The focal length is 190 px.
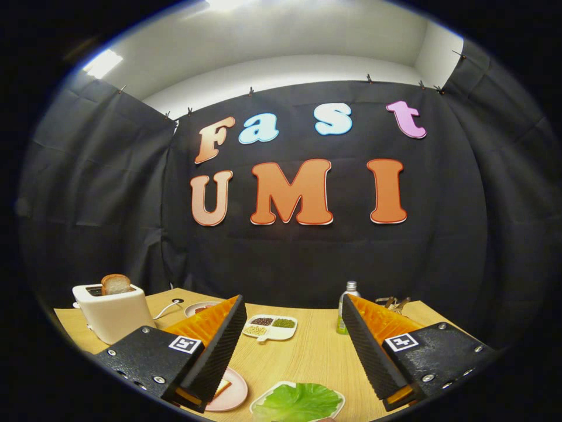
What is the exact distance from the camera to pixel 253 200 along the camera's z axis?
919 mm

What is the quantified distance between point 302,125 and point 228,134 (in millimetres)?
464

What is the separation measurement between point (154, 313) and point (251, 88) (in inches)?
62.42

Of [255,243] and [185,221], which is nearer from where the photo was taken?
[255,243]

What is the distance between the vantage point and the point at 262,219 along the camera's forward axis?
0.881 meters

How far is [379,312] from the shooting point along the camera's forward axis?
9.7 centimetres

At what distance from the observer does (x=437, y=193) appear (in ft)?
2.157

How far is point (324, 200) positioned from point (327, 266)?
0.323 metres

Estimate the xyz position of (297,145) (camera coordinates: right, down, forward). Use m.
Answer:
(0.077, -0.373, 0.895)

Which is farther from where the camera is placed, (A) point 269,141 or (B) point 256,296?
(A) point 269,141

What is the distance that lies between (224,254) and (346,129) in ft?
3.101

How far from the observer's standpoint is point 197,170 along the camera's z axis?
1.096 metres

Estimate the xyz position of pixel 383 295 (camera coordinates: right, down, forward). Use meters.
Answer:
(0.435, 0.416, 0.664)

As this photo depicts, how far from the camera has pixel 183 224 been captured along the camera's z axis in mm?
1077

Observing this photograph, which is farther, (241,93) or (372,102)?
(241,93)

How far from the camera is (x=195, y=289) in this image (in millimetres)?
1015

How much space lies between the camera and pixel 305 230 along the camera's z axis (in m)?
0.813

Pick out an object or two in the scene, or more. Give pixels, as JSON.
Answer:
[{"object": "toaster", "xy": [113, 313]}]
